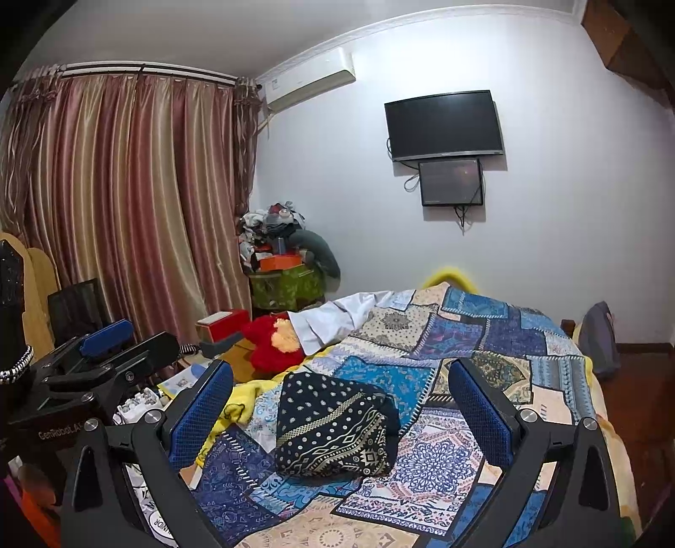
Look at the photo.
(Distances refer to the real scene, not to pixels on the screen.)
| the point at [534, 287] distance from the point at [511, 309] | 83.4 centimeters |
| the patchwork bedspread at [426, 459] depth value | 35.2 centimeters |
